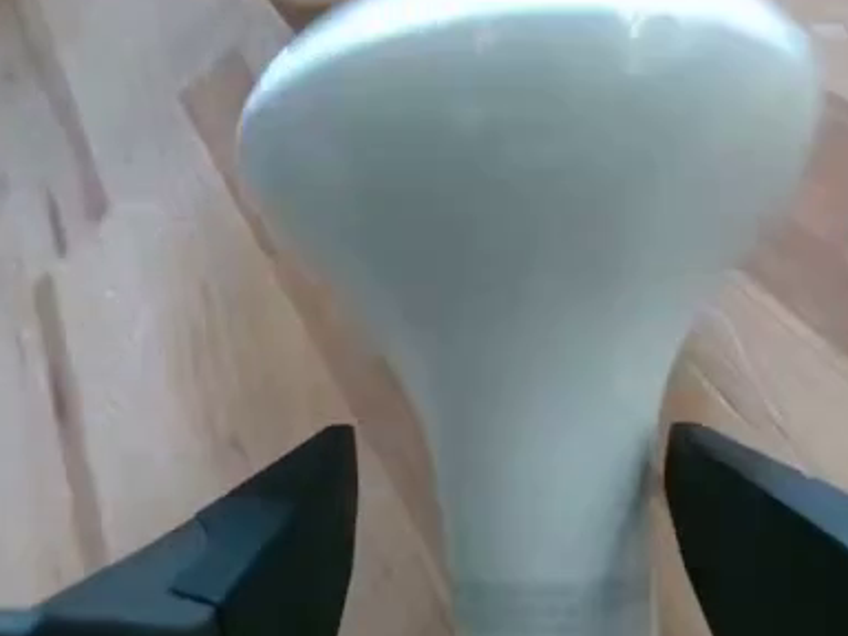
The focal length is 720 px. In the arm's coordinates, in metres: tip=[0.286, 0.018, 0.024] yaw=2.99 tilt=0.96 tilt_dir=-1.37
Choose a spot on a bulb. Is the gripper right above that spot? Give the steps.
Bulb: pixel (528, 131)
Spot straight below the gripper: (518, 453)
Gap right in the picture ~ 0.018 m
Gap up in the picture ~ 0.025 m
Picture right, in the arm's axes = (cos(yaw), sin(yaw)) = (cos(2.99), sin(2.99)) = (-0.989, 0.151)
Picture up, in the arm's axes = (-sin(yaw), cos(yaw)) = (-0.151, -0.989)
Move = gap right * picture right + gap up * picture up = 0.018 * (-0.989, 0.151) + 0.025 * (-0.151, -0.989) = (-0.022, -0.022) m
Target = tip + move = (0.286, 0.018) + (-0.022, -0.022) = (0.264, -0.004) m
Length of the move = sqrt((-0.022)**2 + (-0.022)**2) = 0.031 m
Lined up (within 0.02 m)? 0.031 >= 0.02, so no
